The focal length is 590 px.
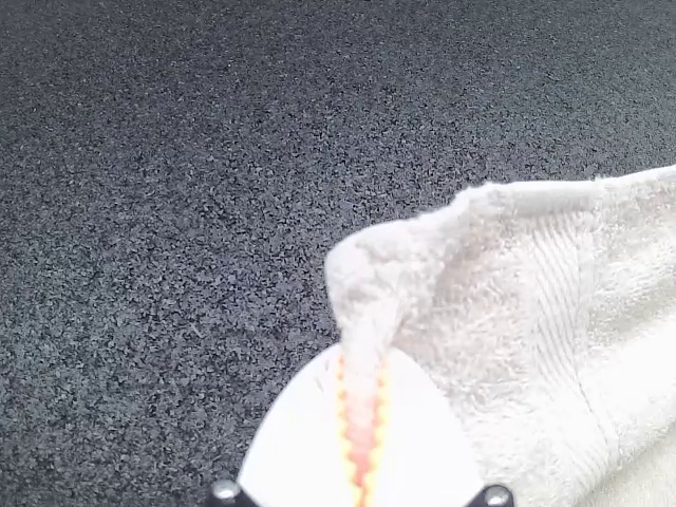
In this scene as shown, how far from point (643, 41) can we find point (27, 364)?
1.354 ft

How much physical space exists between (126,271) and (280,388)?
0.072 metres

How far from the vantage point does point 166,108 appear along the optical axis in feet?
0.782

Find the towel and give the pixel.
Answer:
[507, 305]

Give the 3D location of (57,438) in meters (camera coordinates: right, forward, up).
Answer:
(-0.106, 0.163, -0.060)

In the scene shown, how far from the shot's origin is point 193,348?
189mm

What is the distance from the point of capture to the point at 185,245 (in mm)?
207

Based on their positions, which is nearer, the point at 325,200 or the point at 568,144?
the point at 325,200

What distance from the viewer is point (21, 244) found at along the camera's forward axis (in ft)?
0.637

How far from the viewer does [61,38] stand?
0.831 ft

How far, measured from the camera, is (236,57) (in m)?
0.260

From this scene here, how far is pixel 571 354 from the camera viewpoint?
0.180 m

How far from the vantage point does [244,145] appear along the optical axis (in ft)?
0.769

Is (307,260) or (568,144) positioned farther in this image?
(568,144)

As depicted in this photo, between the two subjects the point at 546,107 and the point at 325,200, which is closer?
the point at 325,200

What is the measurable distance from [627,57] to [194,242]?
293 mm

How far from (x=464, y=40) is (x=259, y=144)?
136 millimetres

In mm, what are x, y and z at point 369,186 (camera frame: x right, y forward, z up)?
(0, 234, 31)
